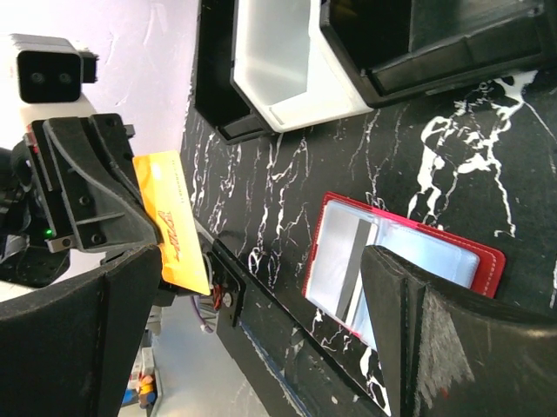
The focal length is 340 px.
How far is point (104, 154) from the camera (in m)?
0.254
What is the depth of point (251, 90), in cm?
31.2
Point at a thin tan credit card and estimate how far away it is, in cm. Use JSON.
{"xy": [159, 173], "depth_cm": 19.8}
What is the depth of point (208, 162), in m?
0.579
